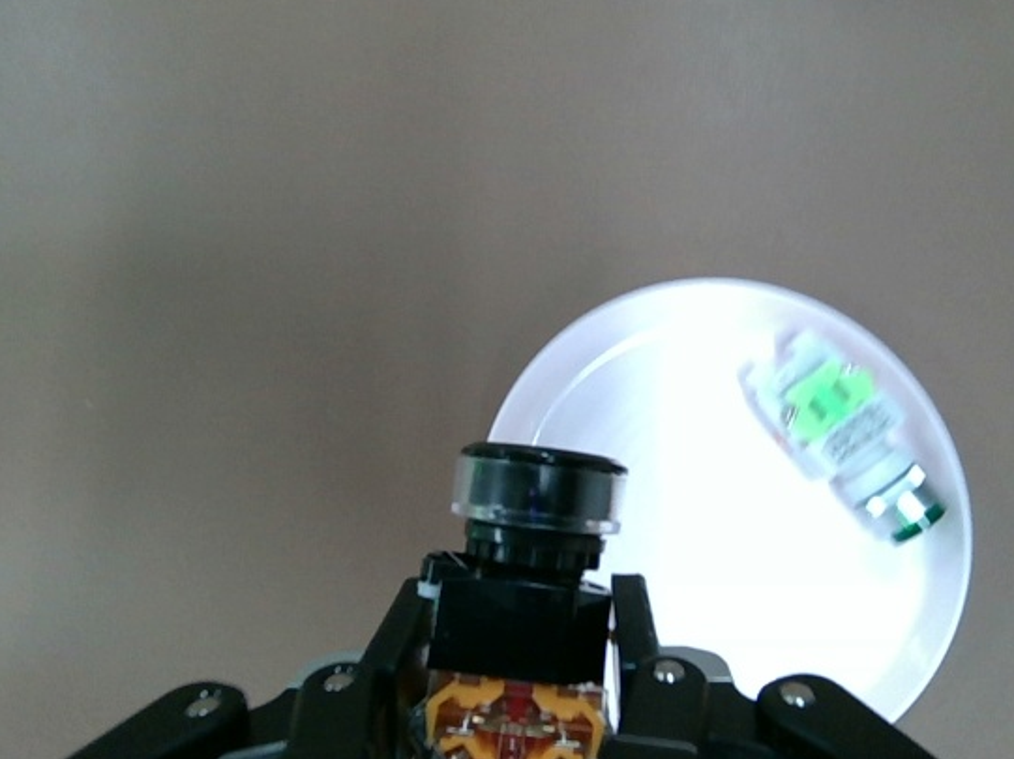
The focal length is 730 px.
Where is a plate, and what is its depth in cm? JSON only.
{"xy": [767, 576], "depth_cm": 27.9}
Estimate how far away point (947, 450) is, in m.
0.270
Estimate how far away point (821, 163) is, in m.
0.323
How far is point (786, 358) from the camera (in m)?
0.287
